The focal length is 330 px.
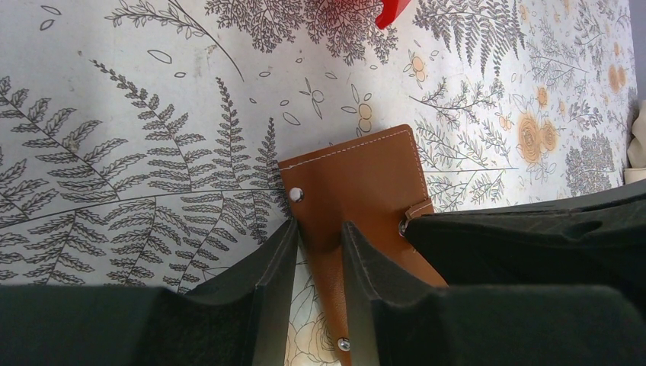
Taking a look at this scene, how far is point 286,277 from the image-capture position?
0.342 ft

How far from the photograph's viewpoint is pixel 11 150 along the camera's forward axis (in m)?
0.10

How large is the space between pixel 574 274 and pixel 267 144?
0.401ft

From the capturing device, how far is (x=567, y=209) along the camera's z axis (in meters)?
0.11

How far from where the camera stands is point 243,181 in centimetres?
14.1

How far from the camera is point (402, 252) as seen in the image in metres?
0.17

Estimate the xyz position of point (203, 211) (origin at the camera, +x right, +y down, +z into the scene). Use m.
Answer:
(-0.049, 0.010, 0.131)

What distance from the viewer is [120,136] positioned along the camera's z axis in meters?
0.12

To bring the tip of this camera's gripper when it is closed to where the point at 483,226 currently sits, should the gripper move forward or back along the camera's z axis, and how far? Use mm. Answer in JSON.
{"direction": "back", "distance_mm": 29}

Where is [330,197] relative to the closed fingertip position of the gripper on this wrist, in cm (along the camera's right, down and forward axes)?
(0.5, -1.3, 0.3)

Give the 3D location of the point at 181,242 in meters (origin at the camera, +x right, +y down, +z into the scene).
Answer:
(-0.055, 0.021, 0.125)

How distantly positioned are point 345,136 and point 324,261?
0.07 meters

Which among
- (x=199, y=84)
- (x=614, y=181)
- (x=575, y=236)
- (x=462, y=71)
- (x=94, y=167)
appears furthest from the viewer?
(x=614, y=181)

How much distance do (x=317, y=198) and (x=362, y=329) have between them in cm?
8.2

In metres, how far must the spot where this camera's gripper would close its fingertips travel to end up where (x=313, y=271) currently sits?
0.02

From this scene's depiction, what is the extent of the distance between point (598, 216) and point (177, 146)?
0.465 feet

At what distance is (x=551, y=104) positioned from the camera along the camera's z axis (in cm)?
32.4

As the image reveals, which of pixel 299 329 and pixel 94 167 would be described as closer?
pixel 94 167

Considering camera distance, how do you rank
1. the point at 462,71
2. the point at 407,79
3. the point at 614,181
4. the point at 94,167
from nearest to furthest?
the point at 94,167
the point at 407,79
the point at 462,71
the point at 614,181

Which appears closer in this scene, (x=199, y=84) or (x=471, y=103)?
(x=199, y=84)

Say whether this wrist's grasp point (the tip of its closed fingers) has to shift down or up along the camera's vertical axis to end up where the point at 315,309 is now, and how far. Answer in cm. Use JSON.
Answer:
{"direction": "down", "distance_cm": 4.0}

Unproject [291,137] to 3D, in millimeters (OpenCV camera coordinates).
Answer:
(-16, -23, 156)

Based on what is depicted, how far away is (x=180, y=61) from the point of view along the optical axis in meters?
0.13

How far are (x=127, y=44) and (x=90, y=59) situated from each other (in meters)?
0.01

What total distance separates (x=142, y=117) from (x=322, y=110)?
8.2 centimetres

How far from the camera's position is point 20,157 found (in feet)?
0.33

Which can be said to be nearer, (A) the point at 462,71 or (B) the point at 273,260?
(B) the point at 273,260
